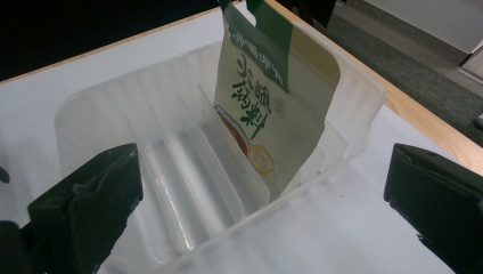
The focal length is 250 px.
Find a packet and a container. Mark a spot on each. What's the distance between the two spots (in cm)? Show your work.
Packet: pixel (279, 72), depth ≈ 14.4 cm
Container: pixel (148, 109), depth ≈ 23.7 cm
Offset in the image plane ≈ 11.1 cm
Depth offset = 23.7 − 14.4 = 9.3 cm
Straight-line distance = √(offset in the image plane² + depth offset²) = √(11.1² + 9.3²) = 14.5 cm
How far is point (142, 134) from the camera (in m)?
0.252
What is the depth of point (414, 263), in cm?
20.9
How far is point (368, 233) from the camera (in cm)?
22.2
